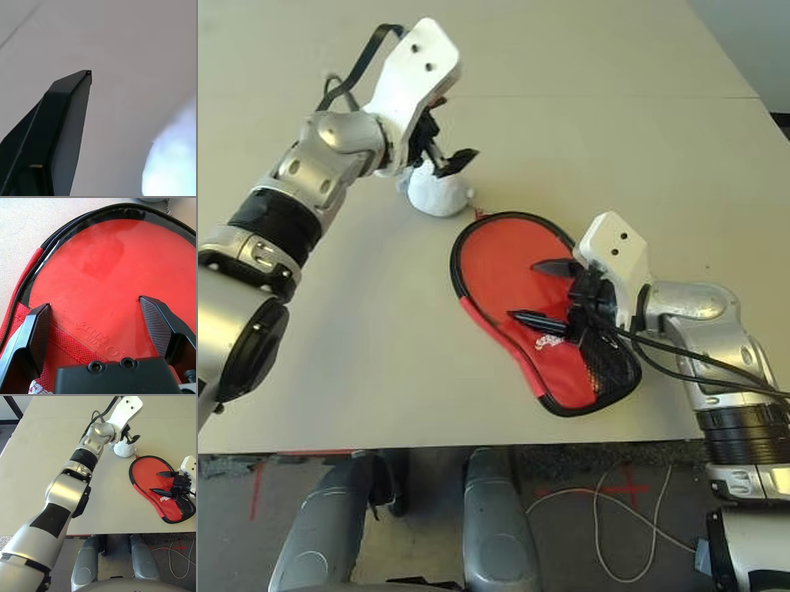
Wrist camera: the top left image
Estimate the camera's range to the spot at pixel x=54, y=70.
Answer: approximately 30 centimeters
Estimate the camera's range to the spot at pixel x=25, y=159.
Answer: approximately 8 centimeters
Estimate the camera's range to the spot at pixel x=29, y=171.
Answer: approximately 8 centimeters
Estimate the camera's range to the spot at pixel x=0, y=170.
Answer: approximately 8 centimeters
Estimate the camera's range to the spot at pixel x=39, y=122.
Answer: approximately 9 centimeters
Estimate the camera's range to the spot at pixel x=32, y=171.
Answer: approximately 8 centimeters
